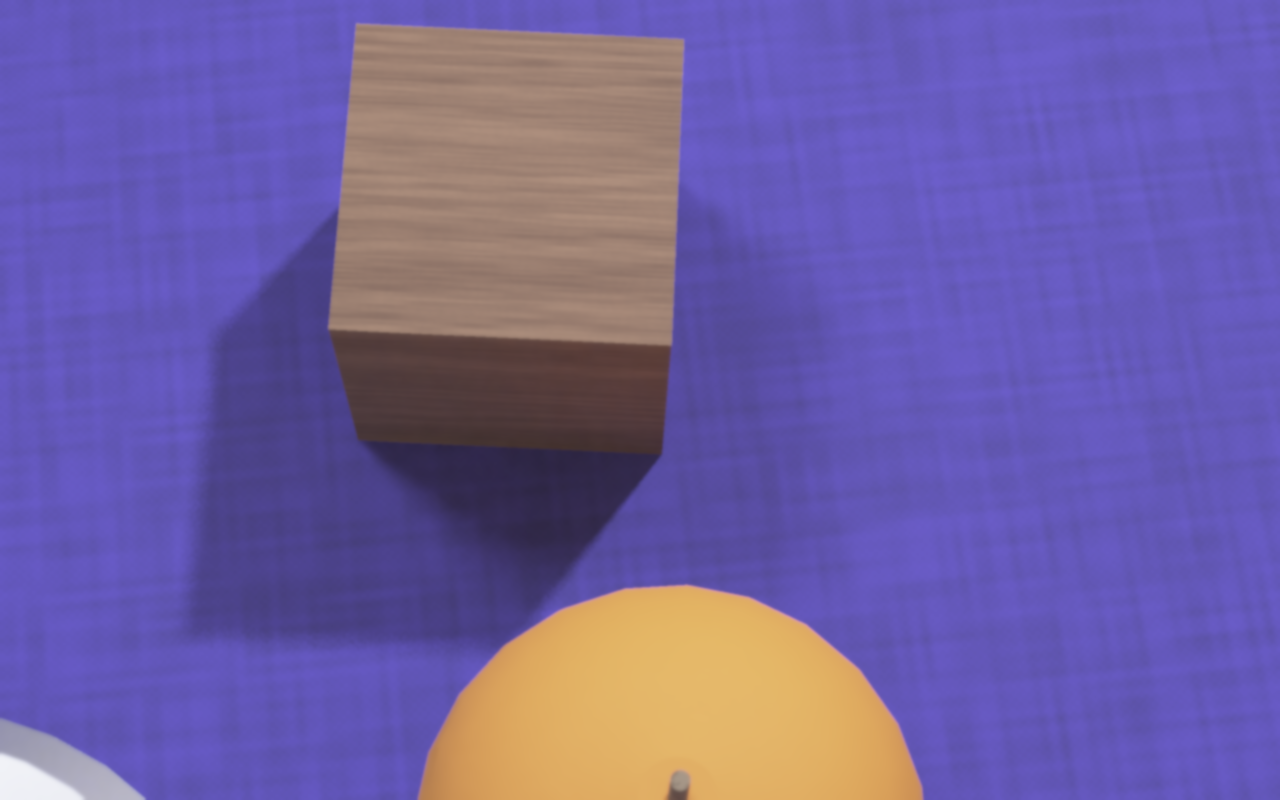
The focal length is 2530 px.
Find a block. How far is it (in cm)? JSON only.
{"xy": [508, 238], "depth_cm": 35.2}
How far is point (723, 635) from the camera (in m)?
0.32
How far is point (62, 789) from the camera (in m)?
0.26
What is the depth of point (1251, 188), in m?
0.41
